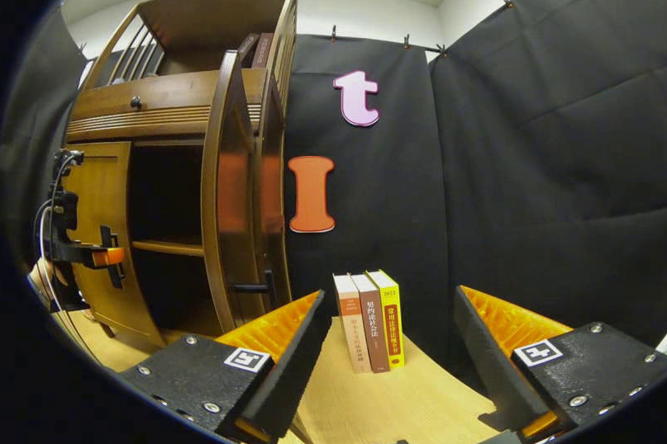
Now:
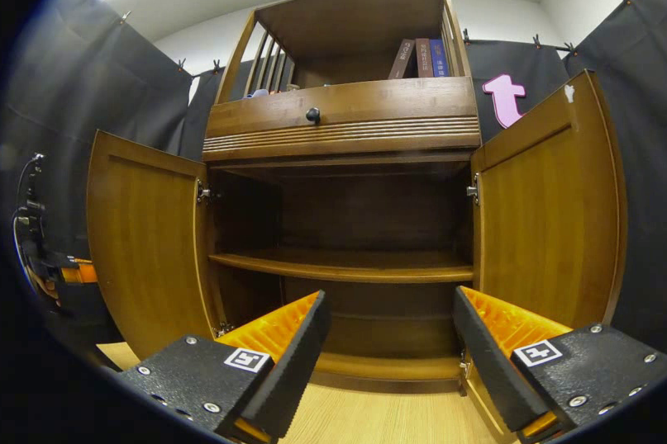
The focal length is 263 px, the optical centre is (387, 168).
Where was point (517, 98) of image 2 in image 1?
[368, 94]
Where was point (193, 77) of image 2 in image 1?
[88, 61]
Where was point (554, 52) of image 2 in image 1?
[421, 52]
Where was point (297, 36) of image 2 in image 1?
[168, 28]
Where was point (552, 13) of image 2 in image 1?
[444, 17]
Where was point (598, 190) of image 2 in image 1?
[209, 154]
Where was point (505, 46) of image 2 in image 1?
[369, 44]
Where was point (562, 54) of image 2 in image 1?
[431, 55]
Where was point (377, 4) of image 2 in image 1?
out of view
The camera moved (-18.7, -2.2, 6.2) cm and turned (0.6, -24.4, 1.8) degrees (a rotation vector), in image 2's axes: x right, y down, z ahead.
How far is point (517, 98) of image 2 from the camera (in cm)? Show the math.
In image 1: (368, 94)
Lens distortion: too large to triangulate
Estimated depth ≈ 99.0 cm
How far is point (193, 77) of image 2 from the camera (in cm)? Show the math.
In image 1: (88, 61)
Lens distortion: too large to triangulate
Estimated depth ≈ 113.8 cm
